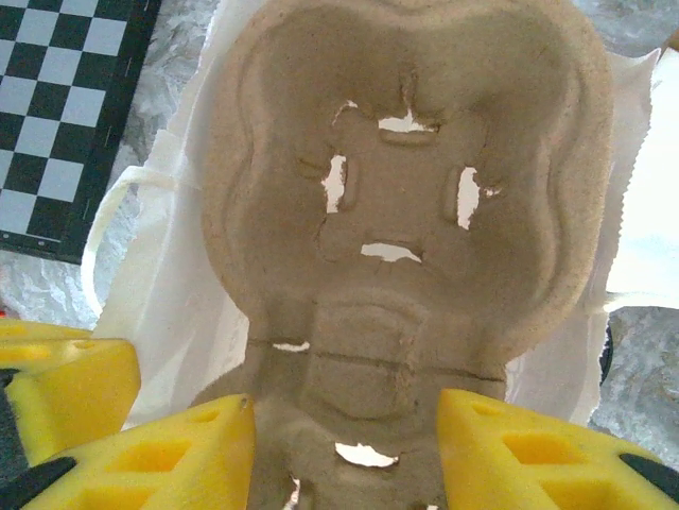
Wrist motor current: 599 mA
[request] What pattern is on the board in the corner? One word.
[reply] Checkerboard
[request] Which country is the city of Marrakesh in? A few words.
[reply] It's in Morocco
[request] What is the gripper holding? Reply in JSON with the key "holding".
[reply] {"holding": null}
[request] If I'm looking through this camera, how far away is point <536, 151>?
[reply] 8.9 centimetres.
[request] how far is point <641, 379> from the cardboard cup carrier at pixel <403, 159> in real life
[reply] 38.3 centimetres.
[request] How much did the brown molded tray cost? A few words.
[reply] Can't tell from the photo
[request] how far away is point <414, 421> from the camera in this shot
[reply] 10.0 centimetres.
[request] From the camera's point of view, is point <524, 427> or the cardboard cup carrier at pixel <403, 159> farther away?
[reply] The cardboard cup carrier at pixel <403, 159>.
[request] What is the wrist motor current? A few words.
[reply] 599 mA
